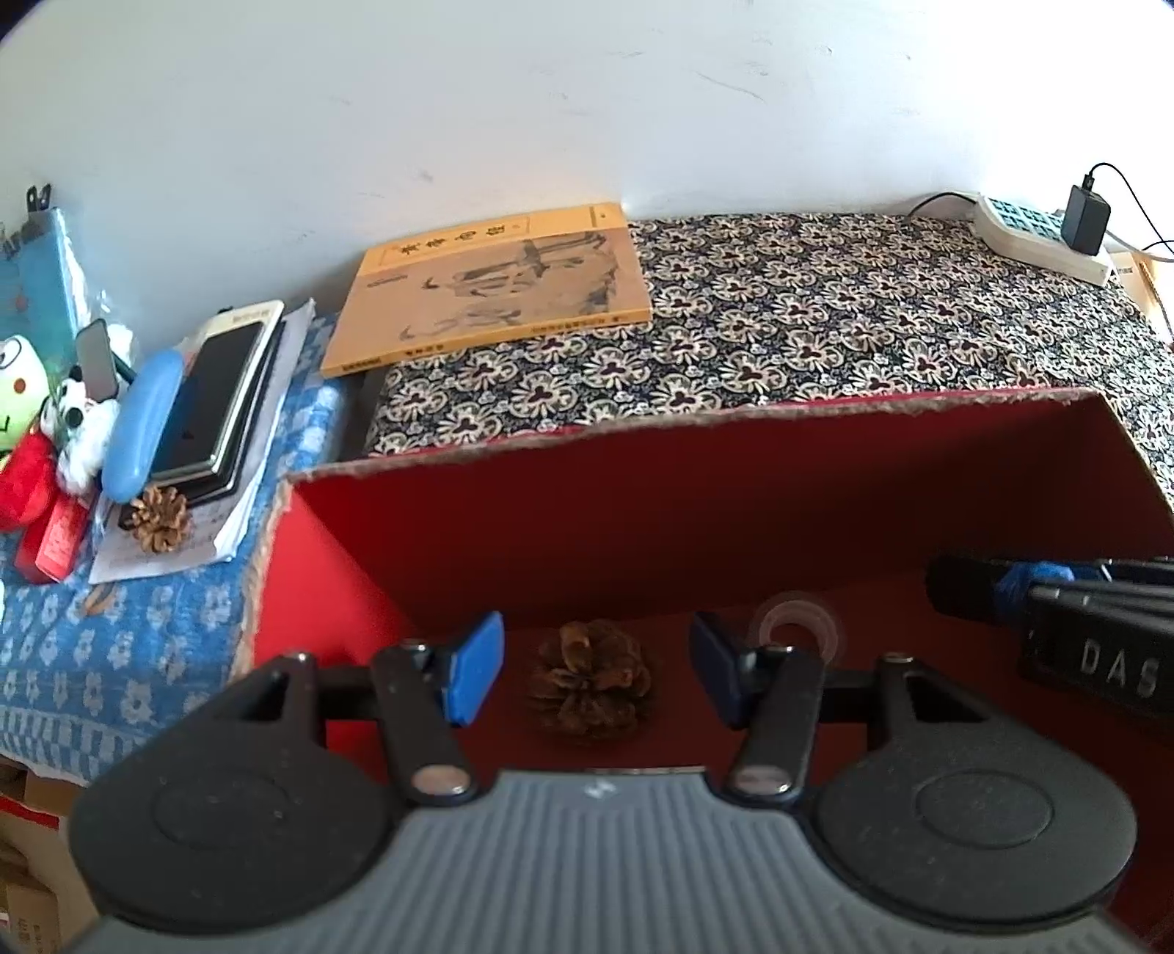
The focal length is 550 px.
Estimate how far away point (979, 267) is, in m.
0.391
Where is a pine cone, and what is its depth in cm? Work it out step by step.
Location: (593, 680)
Opposite edges: (530, 680), (651, 680)
Size in the image = 651 - 530 = 121 px
True size ≈ 4.4 cm
Depth = focal length × true size / size in the image = 550 × 4.4 / 121 = 20.0 cm
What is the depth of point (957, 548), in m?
0.216
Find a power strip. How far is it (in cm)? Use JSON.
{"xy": [1025, 233], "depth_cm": 37.3}
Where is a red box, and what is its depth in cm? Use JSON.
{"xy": [650, 521], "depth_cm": 17.3}
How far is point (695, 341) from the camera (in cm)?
34.8
